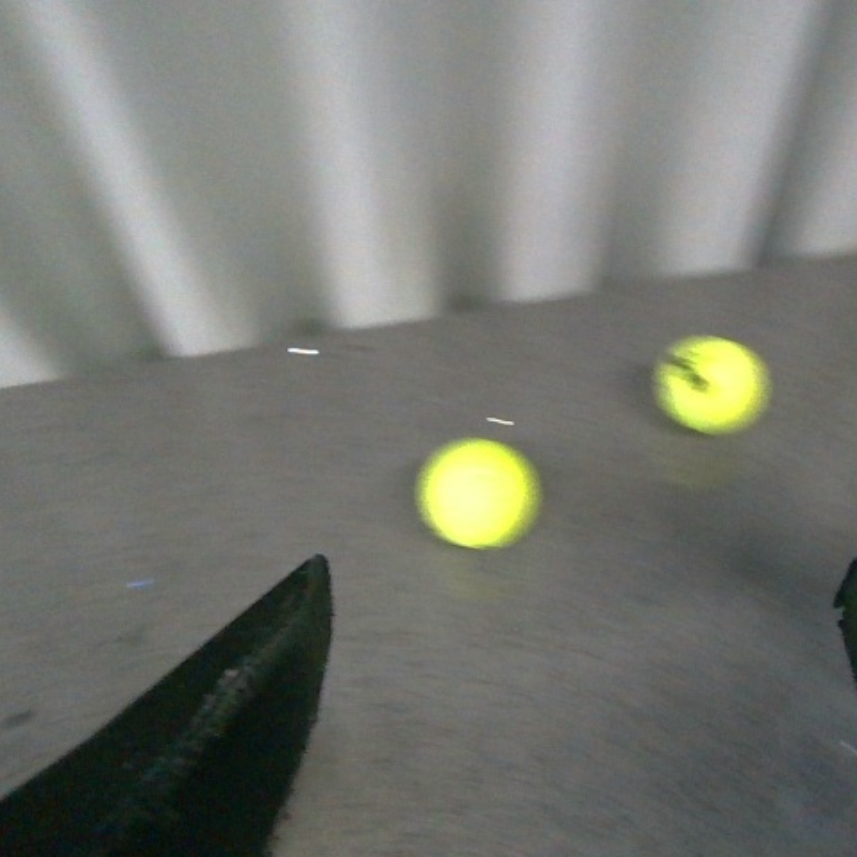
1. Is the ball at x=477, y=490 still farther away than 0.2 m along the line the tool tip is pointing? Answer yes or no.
yes
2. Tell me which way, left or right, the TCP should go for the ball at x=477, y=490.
left
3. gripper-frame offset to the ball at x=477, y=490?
left 0.030 m / down 0.167 m / forward 0.272 m
